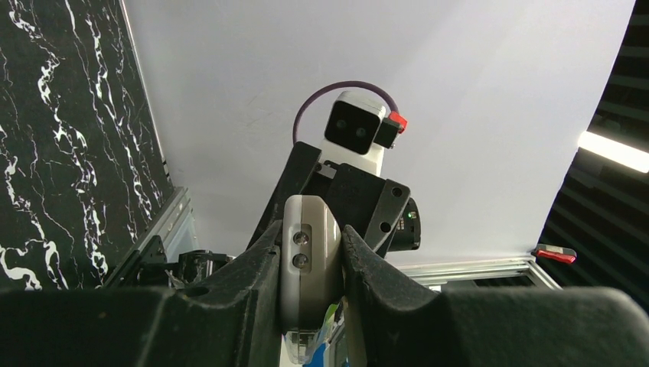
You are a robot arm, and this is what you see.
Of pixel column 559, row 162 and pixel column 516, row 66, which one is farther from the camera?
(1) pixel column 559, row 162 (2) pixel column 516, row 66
1
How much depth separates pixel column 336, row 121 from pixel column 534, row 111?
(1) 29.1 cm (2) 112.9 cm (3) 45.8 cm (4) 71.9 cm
3
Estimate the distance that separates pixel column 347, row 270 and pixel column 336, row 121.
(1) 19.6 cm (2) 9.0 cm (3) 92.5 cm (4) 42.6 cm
1
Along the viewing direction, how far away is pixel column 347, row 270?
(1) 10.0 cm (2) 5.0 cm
1
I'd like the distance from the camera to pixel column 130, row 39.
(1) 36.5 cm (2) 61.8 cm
2
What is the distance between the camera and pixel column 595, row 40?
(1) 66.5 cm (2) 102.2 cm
1
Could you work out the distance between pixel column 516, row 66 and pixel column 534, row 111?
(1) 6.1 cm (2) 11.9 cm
2
